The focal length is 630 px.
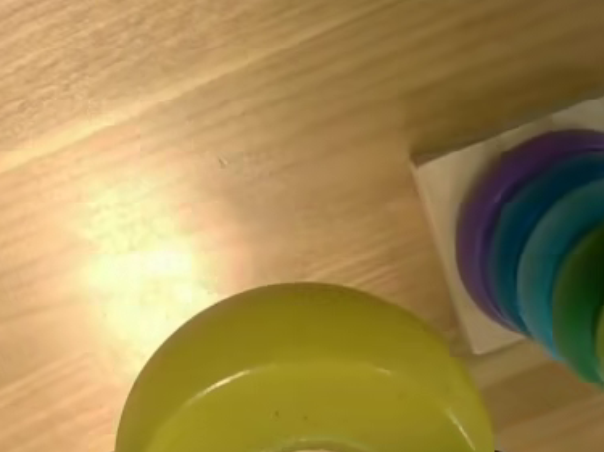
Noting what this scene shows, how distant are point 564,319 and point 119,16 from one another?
0.175 metres

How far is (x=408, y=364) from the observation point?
6.9 centimetres

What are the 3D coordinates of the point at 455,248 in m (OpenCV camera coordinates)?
(0.057, 0.009, 0.235)

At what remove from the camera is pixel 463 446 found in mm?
70

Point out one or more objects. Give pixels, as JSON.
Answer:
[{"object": "yellow ring", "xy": [303, 327]}]

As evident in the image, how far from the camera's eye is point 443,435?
7.0 centimetres

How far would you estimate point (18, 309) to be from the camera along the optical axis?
0.253 metres

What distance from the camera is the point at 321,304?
74mm

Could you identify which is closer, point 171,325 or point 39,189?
point 39,189

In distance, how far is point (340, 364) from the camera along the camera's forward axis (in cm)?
6.7

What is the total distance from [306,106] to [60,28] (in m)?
0.090

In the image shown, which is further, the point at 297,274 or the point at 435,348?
the point at 297,274

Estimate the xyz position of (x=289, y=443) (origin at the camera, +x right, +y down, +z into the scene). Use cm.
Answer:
(-0.1, 2.4, 6.9)

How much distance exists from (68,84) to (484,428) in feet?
0.665

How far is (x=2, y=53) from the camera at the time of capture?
0.224 meters

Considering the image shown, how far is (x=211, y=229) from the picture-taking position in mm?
249

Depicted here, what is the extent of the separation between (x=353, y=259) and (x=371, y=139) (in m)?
0.049

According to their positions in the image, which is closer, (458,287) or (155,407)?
(155,407)
